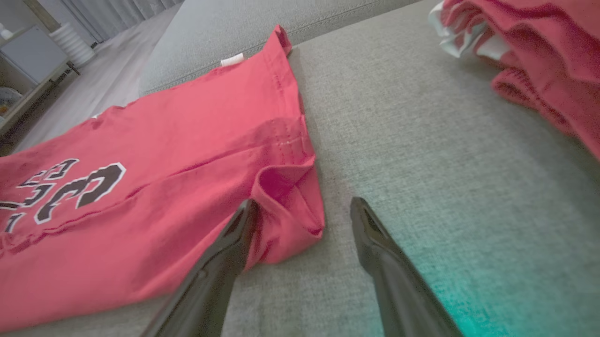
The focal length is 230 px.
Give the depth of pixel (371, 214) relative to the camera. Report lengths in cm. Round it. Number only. 9
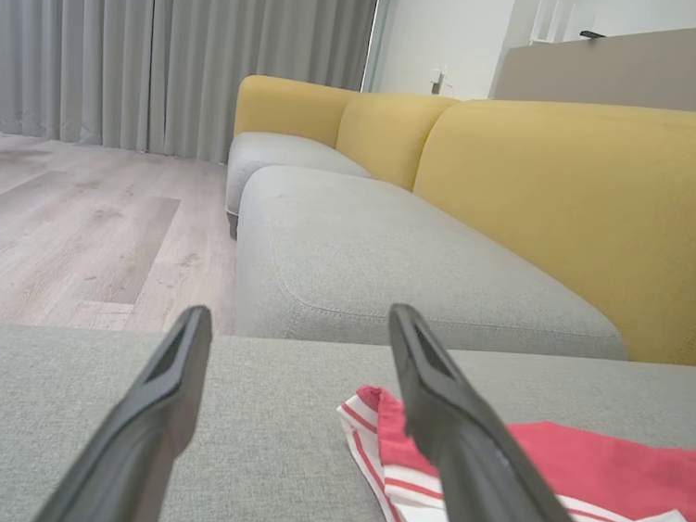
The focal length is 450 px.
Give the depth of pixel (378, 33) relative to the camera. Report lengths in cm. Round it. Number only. 331
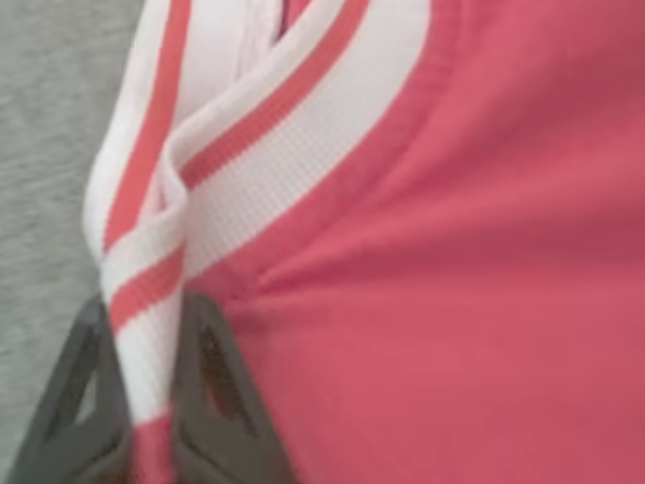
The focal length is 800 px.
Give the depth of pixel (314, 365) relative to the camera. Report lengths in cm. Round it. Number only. 10
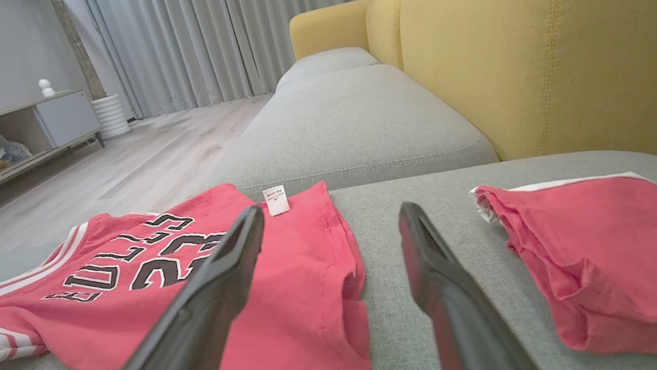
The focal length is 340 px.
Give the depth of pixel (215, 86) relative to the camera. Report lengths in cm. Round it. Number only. 360
